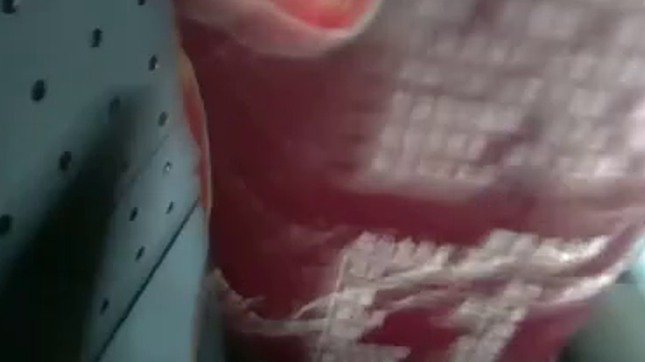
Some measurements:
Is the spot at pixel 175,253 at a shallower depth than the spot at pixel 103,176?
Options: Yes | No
No
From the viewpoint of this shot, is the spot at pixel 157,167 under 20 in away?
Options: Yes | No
Yes
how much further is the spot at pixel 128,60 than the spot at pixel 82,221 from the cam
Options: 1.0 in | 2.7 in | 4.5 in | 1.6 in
1.0 in
